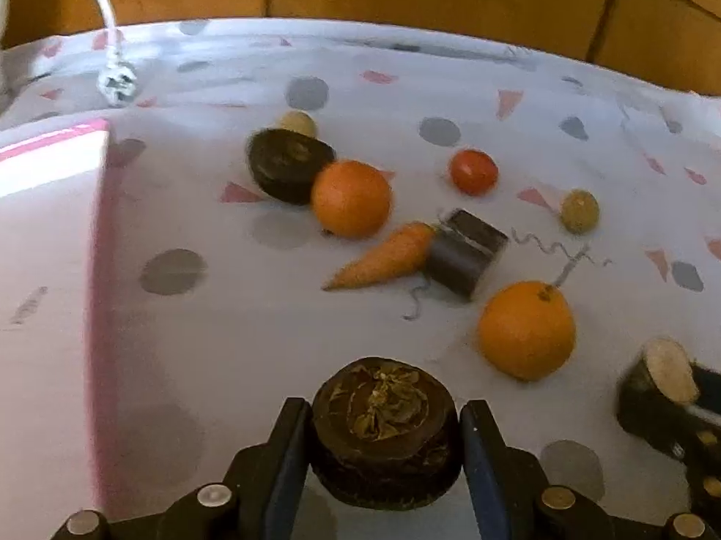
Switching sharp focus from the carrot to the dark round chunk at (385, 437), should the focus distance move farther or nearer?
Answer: nearer
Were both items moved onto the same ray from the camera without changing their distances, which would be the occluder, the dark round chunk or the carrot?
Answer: the dark round chunk
